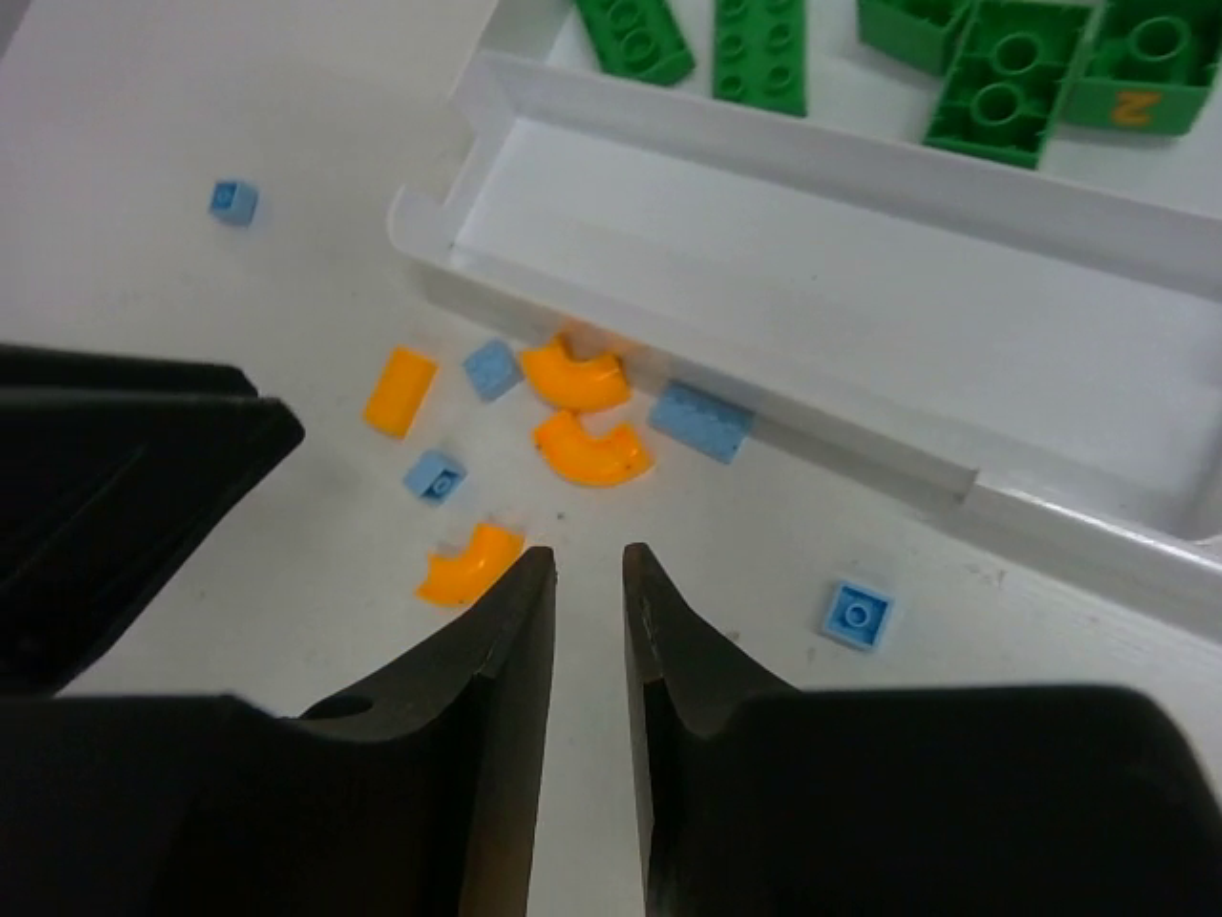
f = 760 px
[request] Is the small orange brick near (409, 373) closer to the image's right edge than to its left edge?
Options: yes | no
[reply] no
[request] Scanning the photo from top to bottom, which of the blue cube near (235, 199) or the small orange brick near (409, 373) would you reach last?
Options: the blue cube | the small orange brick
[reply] the small orange brick
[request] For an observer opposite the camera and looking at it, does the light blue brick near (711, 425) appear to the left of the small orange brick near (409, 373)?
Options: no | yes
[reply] yes
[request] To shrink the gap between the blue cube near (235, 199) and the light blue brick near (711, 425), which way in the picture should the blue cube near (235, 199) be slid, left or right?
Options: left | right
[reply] right
